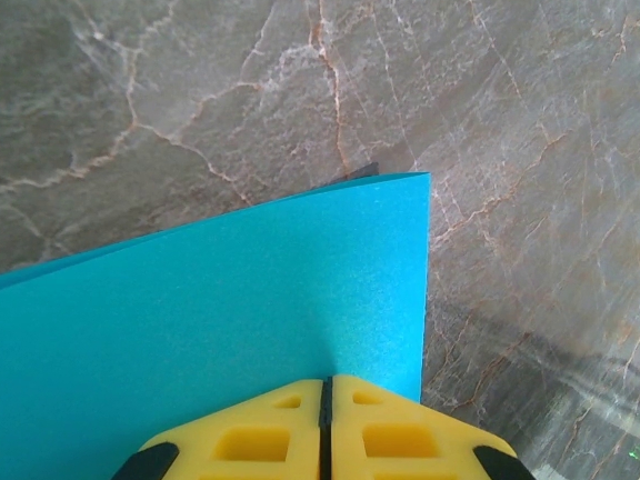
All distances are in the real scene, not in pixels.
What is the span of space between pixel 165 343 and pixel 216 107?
0.120 feet

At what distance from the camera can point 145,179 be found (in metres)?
0.06

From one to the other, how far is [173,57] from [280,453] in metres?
0.06

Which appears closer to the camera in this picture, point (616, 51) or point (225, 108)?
point (225, 108)

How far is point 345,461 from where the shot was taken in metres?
0.06

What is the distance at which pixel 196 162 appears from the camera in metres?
0.07

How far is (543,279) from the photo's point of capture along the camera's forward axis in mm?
140

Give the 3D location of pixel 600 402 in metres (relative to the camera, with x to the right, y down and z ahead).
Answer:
(0.135, 0.078, 0.209)

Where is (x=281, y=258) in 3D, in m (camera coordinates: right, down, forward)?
(-0.006, 0.003, 0.074)

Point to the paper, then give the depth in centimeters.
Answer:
[211,301], 6.9 centimeters

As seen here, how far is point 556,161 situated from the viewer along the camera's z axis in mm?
125

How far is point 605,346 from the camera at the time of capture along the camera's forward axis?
191 mm

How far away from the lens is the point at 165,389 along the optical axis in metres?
0.07

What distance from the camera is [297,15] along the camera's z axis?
2.66 inches

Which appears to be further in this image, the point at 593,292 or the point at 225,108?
the point at 593,292

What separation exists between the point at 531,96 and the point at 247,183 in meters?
0.08

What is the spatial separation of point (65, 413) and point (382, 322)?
59 mm

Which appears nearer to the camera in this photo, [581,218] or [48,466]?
[48,466]
